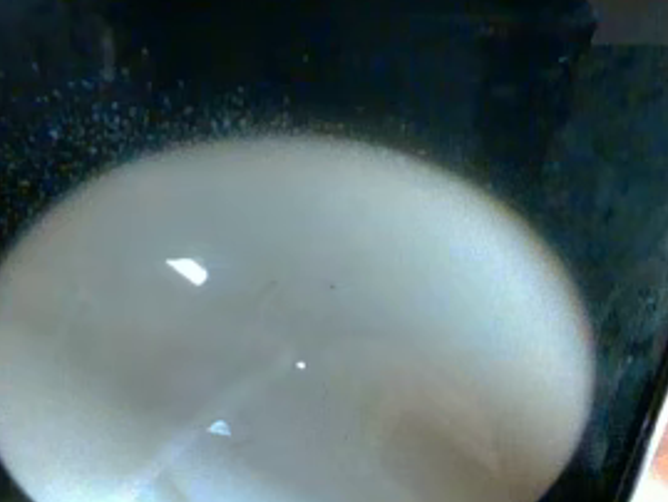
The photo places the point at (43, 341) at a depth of 6.7 centimetres.
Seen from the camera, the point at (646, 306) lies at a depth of 6.8 centimetres.
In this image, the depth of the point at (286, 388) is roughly 7.1 centimetres.
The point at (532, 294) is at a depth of 6.7 centimetres.
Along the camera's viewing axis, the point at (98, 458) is 7.4 centimetres out.
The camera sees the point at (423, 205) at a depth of 6.3 centimetres.
